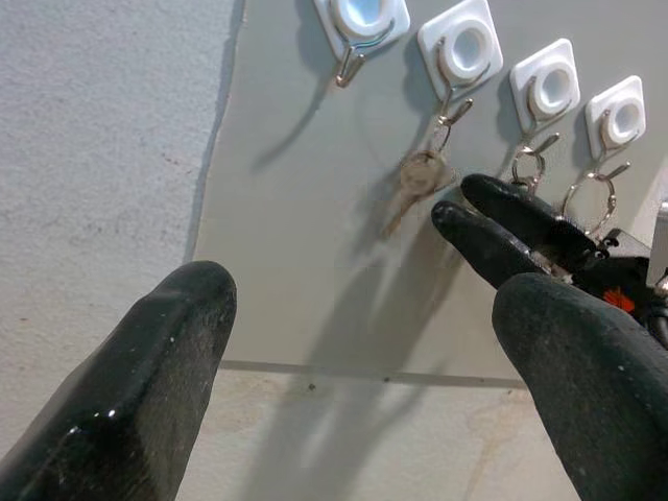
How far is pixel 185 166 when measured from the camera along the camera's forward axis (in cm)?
20.9

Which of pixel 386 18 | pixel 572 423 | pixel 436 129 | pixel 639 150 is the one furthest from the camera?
pixel 639 150

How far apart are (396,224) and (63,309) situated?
0.608 feet

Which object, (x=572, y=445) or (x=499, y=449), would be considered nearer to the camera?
(x=572, y=445)

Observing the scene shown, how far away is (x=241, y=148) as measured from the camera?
0.698 feet

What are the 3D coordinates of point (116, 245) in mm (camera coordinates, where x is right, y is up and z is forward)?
(-113, 3, 214)

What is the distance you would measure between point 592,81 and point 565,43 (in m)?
0.033

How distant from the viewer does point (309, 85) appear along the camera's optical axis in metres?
0.210

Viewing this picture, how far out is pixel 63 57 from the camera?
7.06 inches

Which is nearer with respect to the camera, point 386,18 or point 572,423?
point 572,423

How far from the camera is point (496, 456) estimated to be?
0.368 metres

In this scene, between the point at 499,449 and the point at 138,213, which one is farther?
the point at 499,449

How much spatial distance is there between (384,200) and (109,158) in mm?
143

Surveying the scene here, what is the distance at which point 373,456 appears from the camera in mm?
323

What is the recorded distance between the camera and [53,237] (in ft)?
0.669

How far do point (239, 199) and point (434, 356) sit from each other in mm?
176

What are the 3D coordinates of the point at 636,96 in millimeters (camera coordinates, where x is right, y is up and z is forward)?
(185, 97, 264)

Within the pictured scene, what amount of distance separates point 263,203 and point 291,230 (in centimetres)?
2.2

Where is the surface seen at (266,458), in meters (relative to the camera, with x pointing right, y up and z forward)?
(-0.050, -0.144, 0.293)

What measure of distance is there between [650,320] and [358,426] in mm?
197

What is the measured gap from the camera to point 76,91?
0.185 m

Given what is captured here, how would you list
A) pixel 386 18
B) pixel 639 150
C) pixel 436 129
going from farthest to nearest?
pixel 639 150 > pixel 436 129 > pixel 386 18

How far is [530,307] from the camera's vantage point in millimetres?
88
